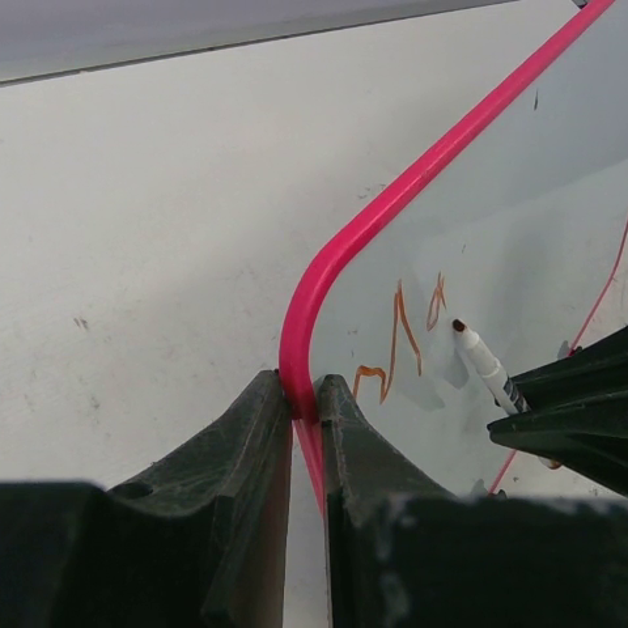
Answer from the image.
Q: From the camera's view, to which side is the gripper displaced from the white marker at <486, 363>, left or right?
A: left
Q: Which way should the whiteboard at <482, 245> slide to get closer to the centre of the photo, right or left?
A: left
